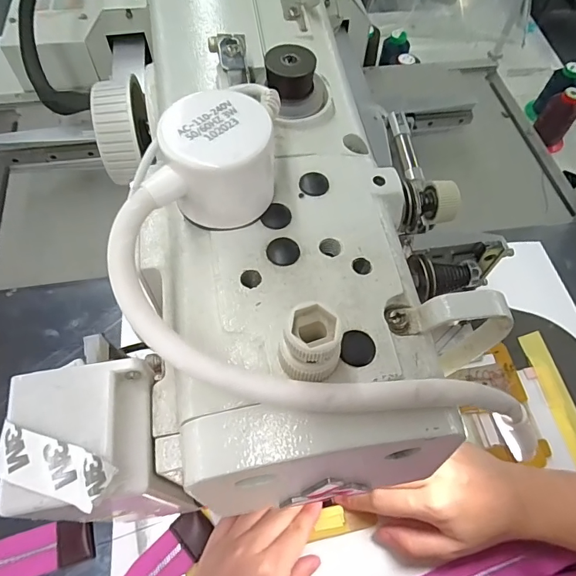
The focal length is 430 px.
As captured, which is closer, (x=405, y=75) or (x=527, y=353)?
(x=527, y=353)

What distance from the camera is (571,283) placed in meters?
0.47

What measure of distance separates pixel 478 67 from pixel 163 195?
0.68m

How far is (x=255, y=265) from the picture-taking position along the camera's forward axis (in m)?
0.16

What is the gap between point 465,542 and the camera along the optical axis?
0.32 metres

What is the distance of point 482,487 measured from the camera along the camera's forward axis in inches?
12.72

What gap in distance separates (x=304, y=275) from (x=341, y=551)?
279mm

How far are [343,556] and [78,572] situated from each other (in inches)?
7.98

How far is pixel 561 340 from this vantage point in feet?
1.41

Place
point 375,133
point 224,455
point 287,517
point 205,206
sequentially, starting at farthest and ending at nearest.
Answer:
point 375,133
point 287,517
point 205,206
point 224,455

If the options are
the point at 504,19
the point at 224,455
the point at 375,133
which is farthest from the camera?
the point at 504,19

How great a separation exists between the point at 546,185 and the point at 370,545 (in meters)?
0.47

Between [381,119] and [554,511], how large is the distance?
0.36 meters

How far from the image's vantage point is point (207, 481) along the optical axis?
0.13 metres

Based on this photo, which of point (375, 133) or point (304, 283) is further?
point (375, 133)

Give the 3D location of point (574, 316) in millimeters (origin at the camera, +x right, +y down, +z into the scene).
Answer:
(299, 30, 447)

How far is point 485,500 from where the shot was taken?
1.050ft

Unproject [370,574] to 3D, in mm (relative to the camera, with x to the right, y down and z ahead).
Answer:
(64, 220, 329)

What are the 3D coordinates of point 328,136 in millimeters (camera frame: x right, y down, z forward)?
(18, -69, 195)

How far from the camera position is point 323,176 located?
17.9 centimetres

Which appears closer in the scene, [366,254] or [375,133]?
[366,254]

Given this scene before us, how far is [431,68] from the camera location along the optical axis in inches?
25.30

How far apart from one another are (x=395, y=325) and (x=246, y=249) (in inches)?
2.38
